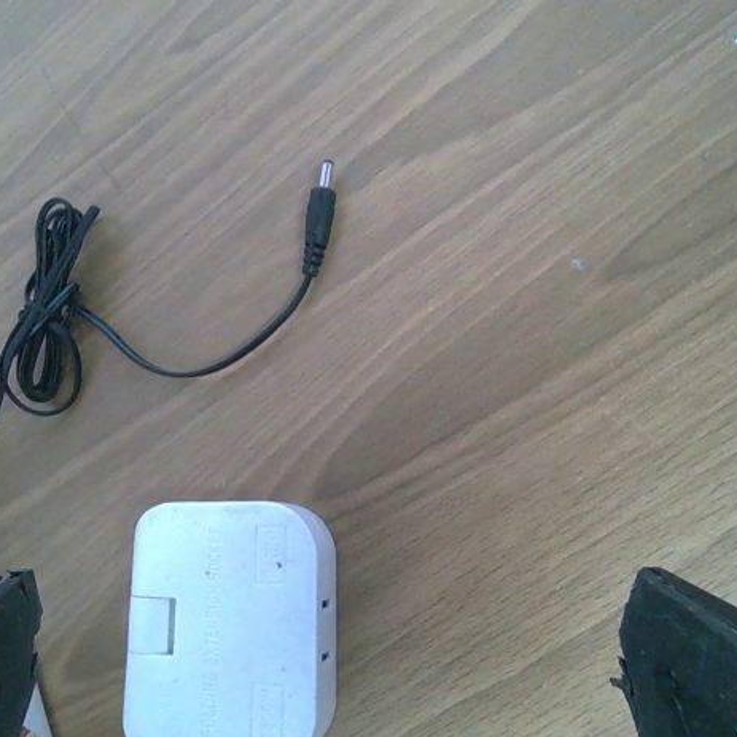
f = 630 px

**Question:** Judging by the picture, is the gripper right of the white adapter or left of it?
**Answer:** right

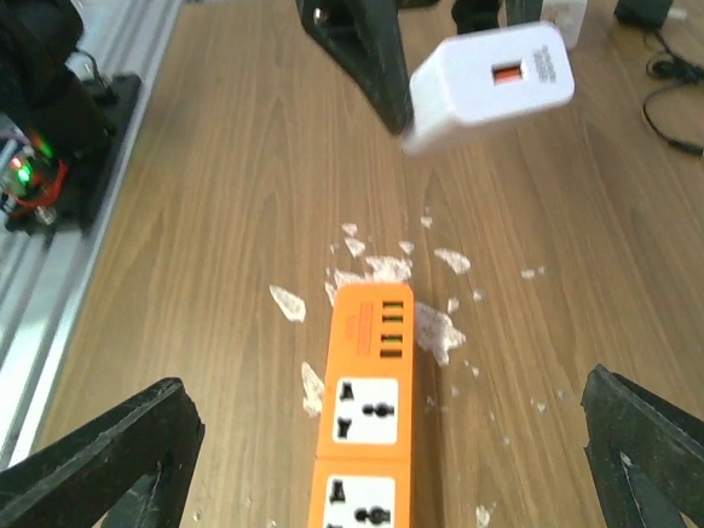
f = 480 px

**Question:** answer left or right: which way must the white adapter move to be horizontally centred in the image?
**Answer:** left

